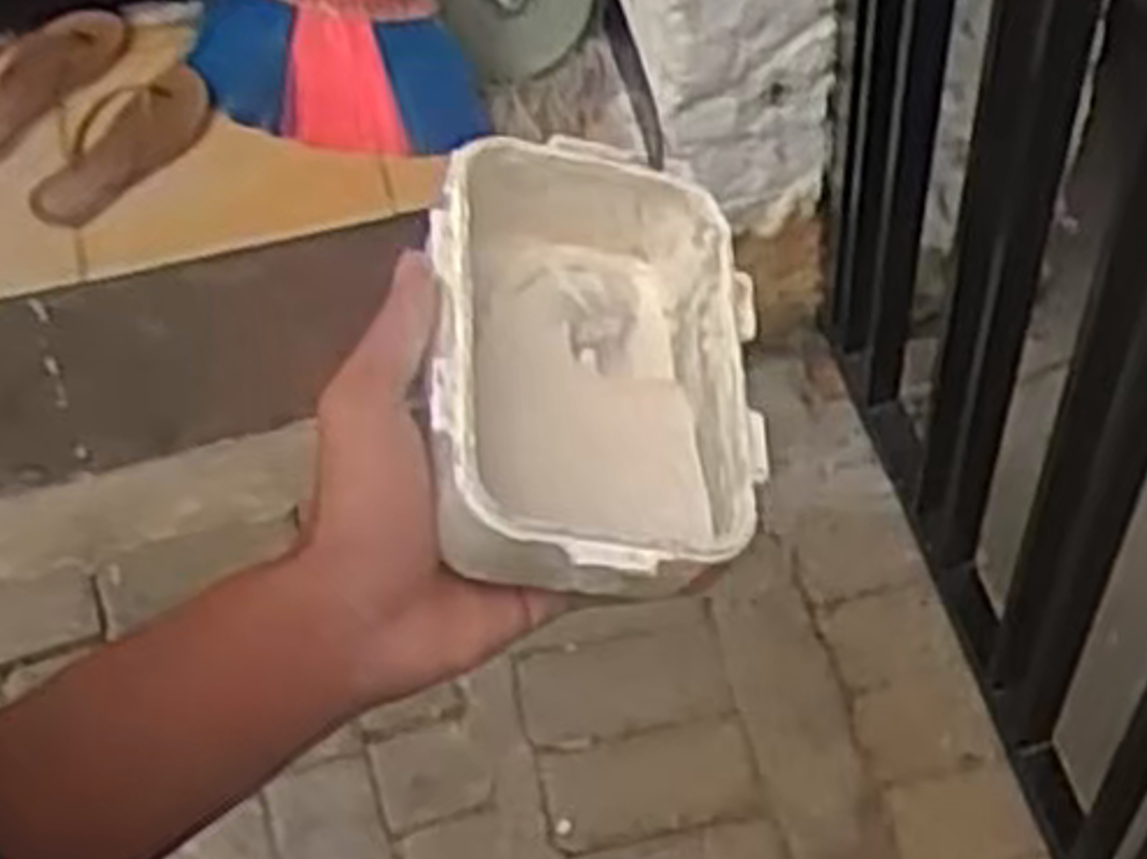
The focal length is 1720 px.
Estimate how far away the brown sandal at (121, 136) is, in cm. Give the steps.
Edges: (30, 211), (205, 85)
Physical size ≈ 21.3 cm
Apparent size = √((205 - 30)² + (211 - 85)²) = 216 px
Depth = focal length · physical size / apparent size = 1720 · 21.3 / 216 = 169.6 cm
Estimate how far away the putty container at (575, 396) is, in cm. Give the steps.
Edges: (590, 145), (590, 601)
Physical size ≈ 14.6 cm
Apparent size = 601 - 145 = 456 px
Depth = focal length · physical size / apparent size = 1720 · 14.6 / 456 = 55.1 cm
